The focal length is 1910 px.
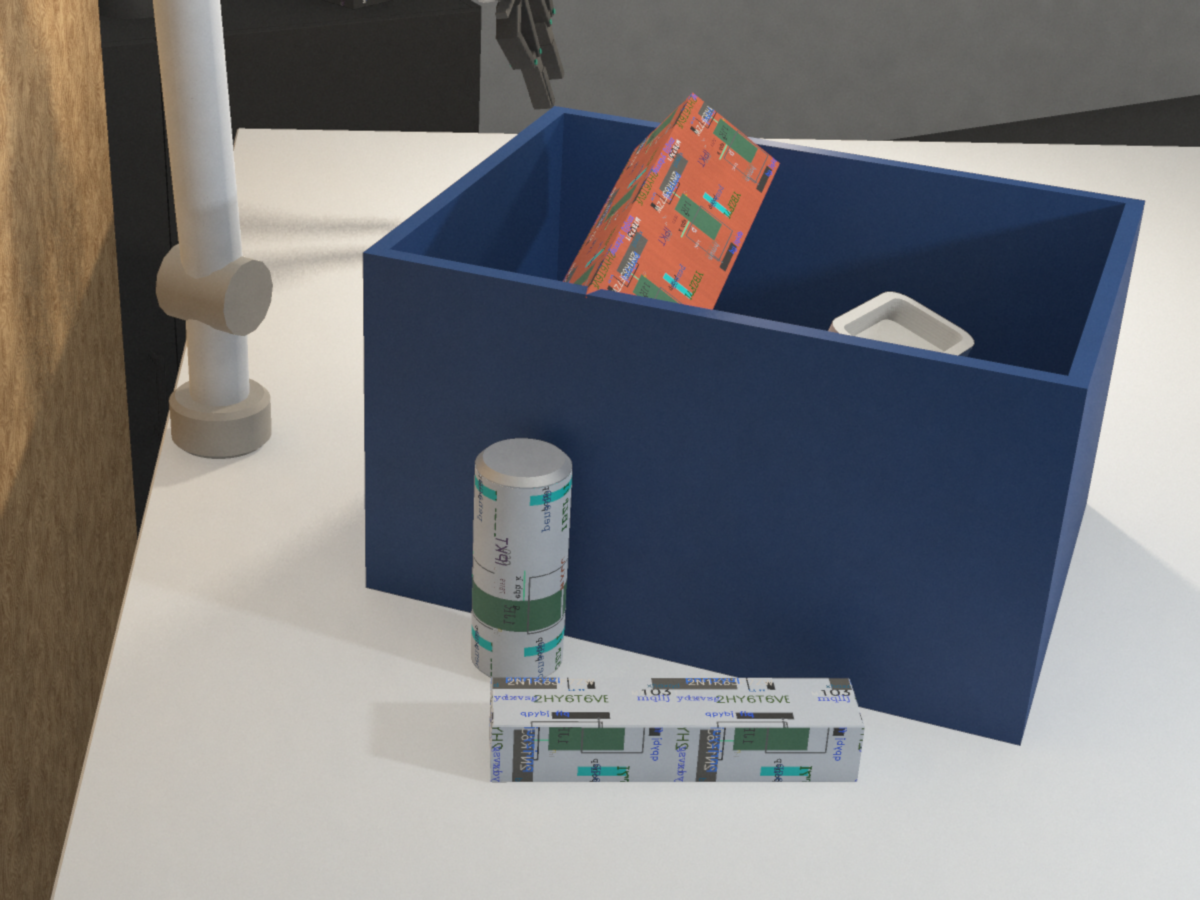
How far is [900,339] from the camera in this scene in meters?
1.146

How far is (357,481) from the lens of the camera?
50.51 inches

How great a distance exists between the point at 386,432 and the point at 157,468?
0.248 m

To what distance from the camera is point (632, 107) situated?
413.3 cm

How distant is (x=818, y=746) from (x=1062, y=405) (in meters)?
0.219

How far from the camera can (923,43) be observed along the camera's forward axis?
4.460 metres

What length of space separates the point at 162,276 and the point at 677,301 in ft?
1.276

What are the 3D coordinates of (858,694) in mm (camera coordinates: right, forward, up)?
(146, 1076, -138)

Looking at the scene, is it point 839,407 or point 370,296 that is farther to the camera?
point 370,296

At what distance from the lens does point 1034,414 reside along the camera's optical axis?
3.175ft

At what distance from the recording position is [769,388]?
3.323ft

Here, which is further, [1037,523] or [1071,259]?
[1071,259]

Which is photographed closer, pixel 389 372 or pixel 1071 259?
pixel 389 372

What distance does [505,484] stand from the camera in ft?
3.347

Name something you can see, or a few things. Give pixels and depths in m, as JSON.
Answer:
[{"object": "box", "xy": [674, 730], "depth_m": 0.994}]

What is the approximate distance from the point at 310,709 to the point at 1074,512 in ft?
1.498

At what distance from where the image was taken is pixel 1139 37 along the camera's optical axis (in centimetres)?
480.0

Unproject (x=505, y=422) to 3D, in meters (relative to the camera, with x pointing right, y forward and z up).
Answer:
(-0.053, 1.079, 0.016)
